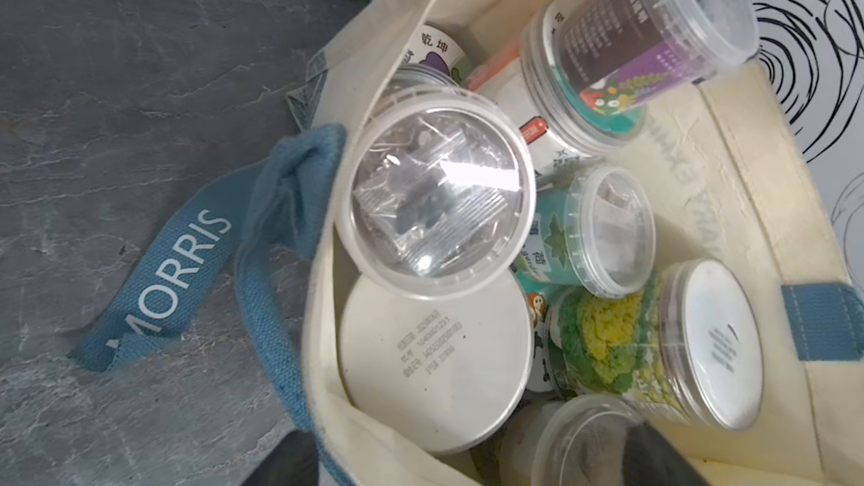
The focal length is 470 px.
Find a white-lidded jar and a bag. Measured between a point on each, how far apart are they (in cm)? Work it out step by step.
White-lidded jar: pixel (438, 209), depth: about 16.0 cm
Bag: pixel (805, 471), depth: about 24.5 cm
Gap in the image plane: about 23.0 cm
Depth gap = 24.5 - 16.0 = 8.5 cm
Distance = sqrt(gap in the image plane^2 + depth gap^2) = sqrt(23.0^2 + 8.5^2) = 24.5 cm
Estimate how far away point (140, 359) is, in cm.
25.5
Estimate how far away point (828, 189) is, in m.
0.694
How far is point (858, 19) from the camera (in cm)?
66.2
